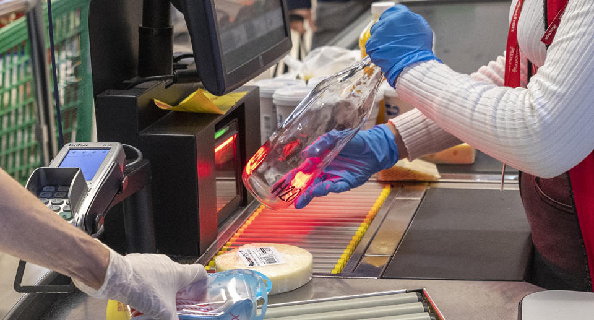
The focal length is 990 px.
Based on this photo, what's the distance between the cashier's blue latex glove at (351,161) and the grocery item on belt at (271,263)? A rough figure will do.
31 centimeters
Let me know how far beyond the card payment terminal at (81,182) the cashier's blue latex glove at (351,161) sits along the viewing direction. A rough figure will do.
41 centimeters
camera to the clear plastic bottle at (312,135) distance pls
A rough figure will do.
158 centimeters
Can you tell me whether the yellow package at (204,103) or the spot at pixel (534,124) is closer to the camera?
the spot at pixel (534,124)
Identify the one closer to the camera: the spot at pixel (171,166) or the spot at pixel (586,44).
the spot at pixel (586,44)
